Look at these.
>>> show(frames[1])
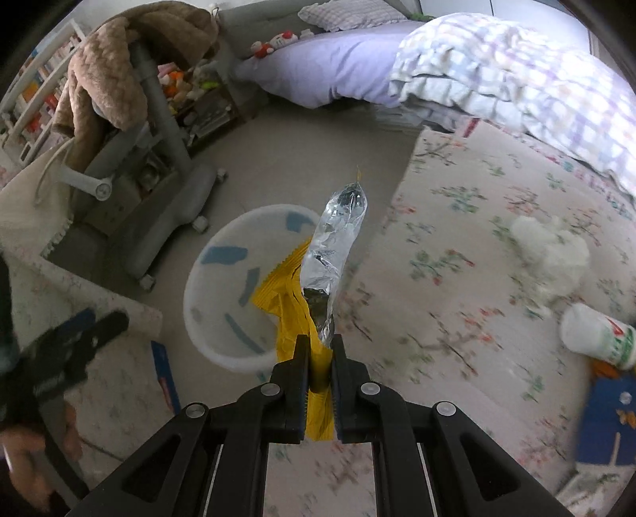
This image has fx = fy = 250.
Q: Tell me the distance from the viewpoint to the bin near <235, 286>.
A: about 0.335 m
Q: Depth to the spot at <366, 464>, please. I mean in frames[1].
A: about 0.128 m
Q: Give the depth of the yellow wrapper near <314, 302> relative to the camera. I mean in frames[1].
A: about 0.103 m
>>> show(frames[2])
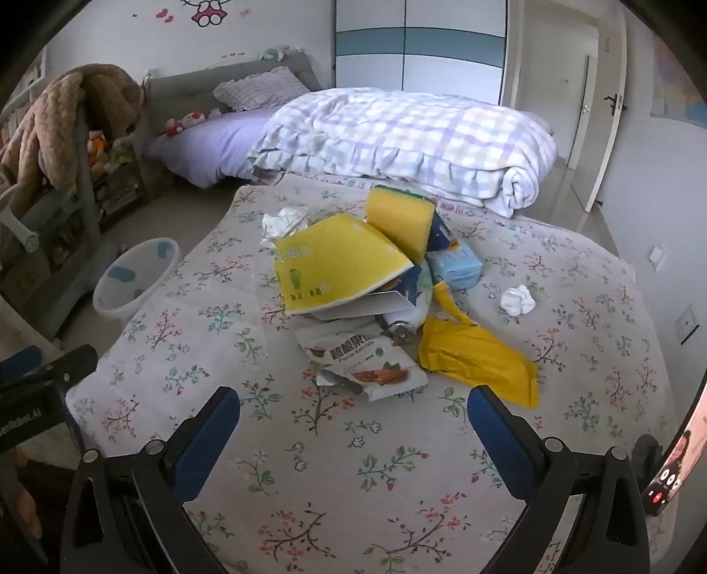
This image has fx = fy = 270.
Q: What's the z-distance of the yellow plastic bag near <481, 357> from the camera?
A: about 0.220 m
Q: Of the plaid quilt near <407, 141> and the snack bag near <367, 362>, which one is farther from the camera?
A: the plaid quilt
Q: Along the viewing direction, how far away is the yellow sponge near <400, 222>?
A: about 0.225 m
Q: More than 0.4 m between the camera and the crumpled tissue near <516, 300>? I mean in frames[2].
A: no
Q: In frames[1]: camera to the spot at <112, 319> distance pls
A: about 0.131 m
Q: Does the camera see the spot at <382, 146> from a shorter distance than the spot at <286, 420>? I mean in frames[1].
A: no
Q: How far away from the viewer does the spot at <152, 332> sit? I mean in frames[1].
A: about 0.507 m
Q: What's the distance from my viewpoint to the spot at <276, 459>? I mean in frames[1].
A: about 0.144 m
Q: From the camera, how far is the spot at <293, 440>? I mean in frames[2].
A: about 0.190 m
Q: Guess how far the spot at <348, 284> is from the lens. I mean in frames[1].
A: about 0.201 m
